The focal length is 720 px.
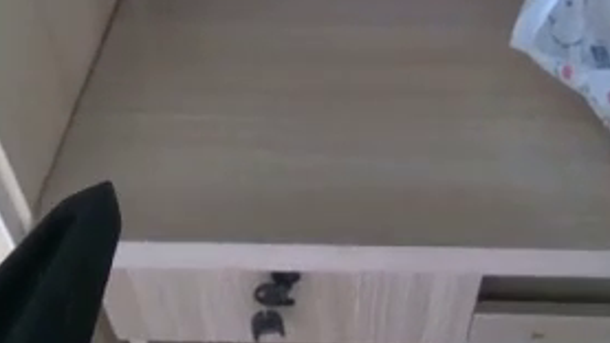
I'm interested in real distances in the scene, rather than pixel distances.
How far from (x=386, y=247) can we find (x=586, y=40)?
0.266 meters

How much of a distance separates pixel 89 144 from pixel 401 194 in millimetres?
232

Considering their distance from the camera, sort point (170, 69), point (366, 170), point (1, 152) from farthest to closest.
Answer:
point (170, 69) > point (366, 170) > point (1, 152)

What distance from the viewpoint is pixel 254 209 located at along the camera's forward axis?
488 millimetres

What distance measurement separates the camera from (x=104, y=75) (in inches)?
23.39

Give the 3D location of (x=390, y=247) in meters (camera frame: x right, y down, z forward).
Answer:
(0.057, 0.051, 0.464)

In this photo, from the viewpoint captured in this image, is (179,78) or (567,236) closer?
(567,236)

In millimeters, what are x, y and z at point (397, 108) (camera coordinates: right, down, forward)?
(73, -47, 563)

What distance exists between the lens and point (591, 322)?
534mm

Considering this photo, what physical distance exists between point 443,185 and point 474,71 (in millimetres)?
136

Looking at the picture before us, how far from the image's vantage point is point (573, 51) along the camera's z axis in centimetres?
57.6

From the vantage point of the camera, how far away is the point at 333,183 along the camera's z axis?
1.664ft

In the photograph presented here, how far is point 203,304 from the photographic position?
1.730 ft

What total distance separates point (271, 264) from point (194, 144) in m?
0.119

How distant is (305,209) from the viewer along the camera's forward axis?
0.488 m

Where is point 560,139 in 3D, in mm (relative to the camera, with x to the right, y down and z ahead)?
(194, -23, 539)

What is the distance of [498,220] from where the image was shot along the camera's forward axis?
481 millimetres

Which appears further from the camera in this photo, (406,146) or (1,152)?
(406,146)

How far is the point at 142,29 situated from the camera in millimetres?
640

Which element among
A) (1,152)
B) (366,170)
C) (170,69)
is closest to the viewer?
(1,152)

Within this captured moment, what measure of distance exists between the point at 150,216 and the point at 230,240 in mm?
59

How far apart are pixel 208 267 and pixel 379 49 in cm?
25.3

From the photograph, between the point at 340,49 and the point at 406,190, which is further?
the point at 340,49
